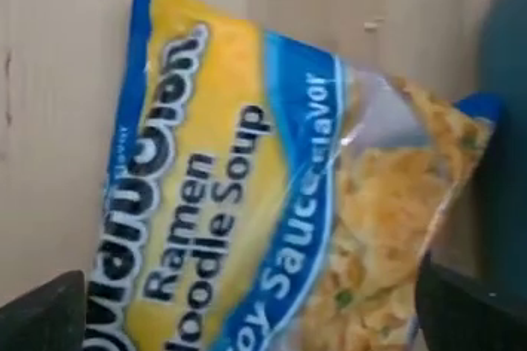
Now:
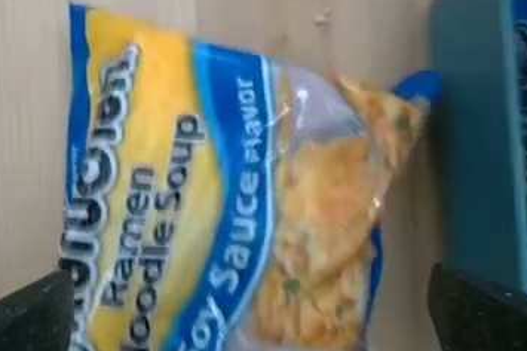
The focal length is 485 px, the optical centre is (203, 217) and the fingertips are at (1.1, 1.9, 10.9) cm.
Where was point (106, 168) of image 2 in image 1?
[163, 150]
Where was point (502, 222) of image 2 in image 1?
out of view
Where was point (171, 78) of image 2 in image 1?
[238, 65]
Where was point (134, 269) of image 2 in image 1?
[185, 261]
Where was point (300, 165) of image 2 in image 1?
[361, 172]
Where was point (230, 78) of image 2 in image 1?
[301, 71]
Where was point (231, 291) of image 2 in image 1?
[280, 296]
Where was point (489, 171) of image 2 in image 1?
out of view
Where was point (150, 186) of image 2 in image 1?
[208, 175]
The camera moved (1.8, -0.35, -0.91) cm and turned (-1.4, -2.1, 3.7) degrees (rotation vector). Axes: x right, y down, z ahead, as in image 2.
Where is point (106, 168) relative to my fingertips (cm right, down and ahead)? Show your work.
In image 1: (163, 150)
Lens distortion: small
Without the rotation = (163, 150) rotated by (1.4, 2.1, -3.7) degrees = (176, 140)
Disparity in x = 176 - 106 = 70 px
Pixels from centre = 176 - 203 = -27 px
Depth = (focal length × move right - pixels from centre × move ahead) / disparity = (485 × 1.8 - (-27) × (-0.91)) / 70 = (873 - 24.57) / 70 = 848.43 / 70 = 12.1 cm
Right of the camera = (x - centre x) × depth / focal length = (106 - 203) × 12.1 / 485 = -2.4 cm
Down from the camera = (y - centre y) × depth / focal length = (168 - 217) × 12.1 / 485 = -1.2 cm
From the fingertips = (right, down, depth) - fingertips = (-2.4, -1.2, 12.1) - (1.1, 1.9, 10.9) = (-3.5, -3.1, 1.2) cm
Between the fingers? no
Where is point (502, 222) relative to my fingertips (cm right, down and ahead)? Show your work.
In image 1: out of view, so can't triangulate
Estimated depth ≈ 14.1 cm
Right of the camera = (x - centre x) × depth / focal length = (502 - 203) × 14.1 / 485 = 8.7 cm
Down from the camera = (y - centre y) × depth / focal length = (222 - 217) × 14.1 / 485 = 0.1 cm
From the fingertips = (right, down, depth) - fingertips = (8.7, 0.1, 14.1) - (1.1, 1.9, 10.9) = (7.6, -1.8, 3.2) cm
Between the fingers? no
